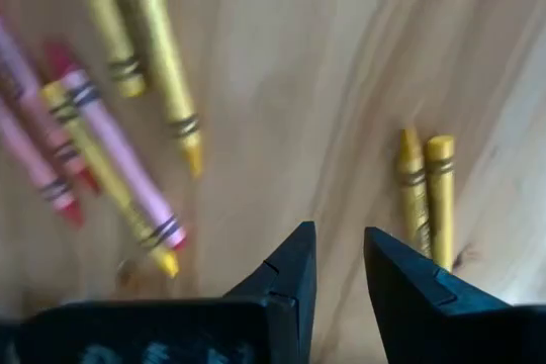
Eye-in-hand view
From the camera's view, to sweep the red-pink crayon near column 52, row 185 away from the gripper, do you sweep to the left?
=> yes
Does hugging the left side of the frame give less or more clearance from the yellow crayon near column 61, row 105 than hugging the right side?
=> less
Suppose the planner flips the frame vertically. Which side, left or right, holds the red-pink crayon near column 52, row 185?
=> left
Would moving the gripper right in the camera's view bring it closer to the yellow crayon near column 61, row 105?
=> no
